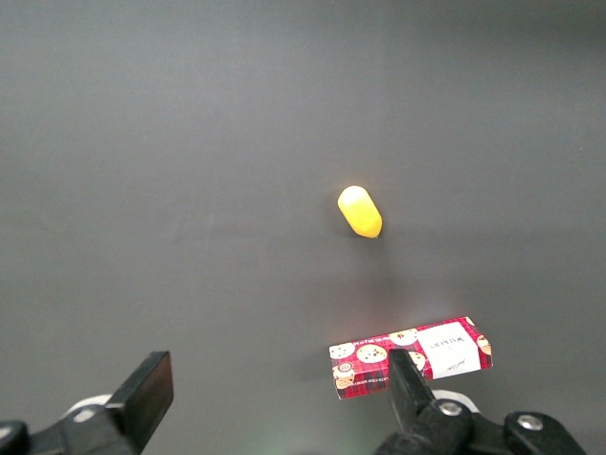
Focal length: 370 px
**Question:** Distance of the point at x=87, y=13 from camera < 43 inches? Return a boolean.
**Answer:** true

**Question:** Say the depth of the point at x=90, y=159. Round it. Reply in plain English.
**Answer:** I'd say 22 inches.

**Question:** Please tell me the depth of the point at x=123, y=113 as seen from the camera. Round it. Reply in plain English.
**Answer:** About 22 inches.

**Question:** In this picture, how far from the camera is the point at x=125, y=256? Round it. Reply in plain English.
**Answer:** Close to 23 inches.

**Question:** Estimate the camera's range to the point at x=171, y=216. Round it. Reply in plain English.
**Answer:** The depth is 23 inches.

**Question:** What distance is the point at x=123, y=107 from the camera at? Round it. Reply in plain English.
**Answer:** It's roughly 22 inches from the lens.

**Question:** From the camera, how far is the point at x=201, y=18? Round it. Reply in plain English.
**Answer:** The point at x=201, y=18 sits about 20 inches away.

